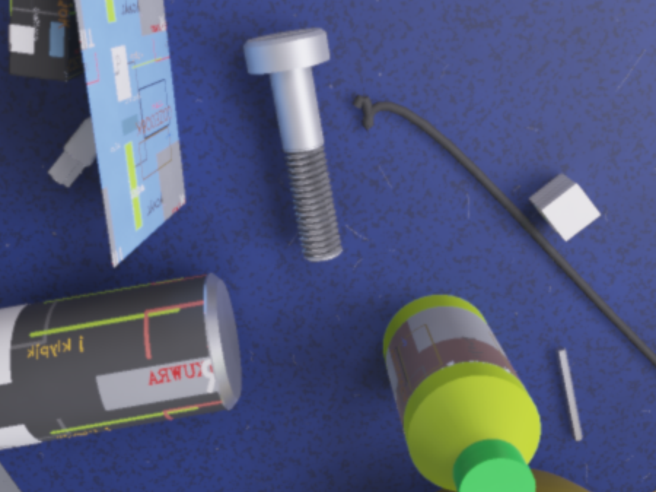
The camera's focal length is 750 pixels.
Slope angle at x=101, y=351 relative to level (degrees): 33 degrees
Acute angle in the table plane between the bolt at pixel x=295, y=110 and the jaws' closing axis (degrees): 82 degrees
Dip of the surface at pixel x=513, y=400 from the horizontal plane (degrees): 56 degrees
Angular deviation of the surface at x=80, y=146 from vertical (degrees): 89 degrees
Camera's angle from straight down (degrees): 21 degrees
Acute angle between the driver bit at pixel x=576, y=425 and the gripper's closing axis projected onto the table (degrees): 77 degrees
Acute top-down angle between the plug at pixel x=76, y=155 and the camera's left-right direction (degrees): 49 degrees
